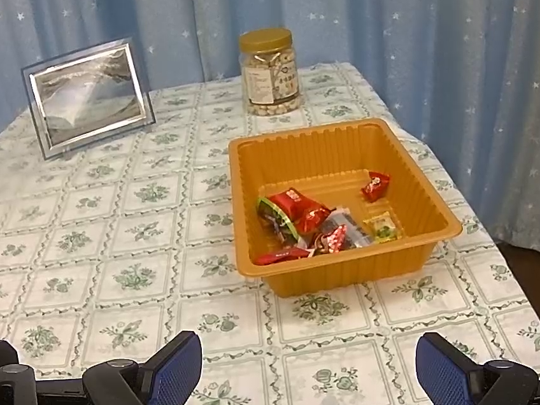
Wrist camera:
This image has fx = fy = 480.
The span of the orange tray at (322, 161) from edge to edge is 8.5 inches.
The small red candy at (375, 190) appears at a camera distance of 23.5 inches.
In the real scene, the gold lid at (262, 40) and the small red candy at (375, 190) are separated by 14.5 inches, point to point.
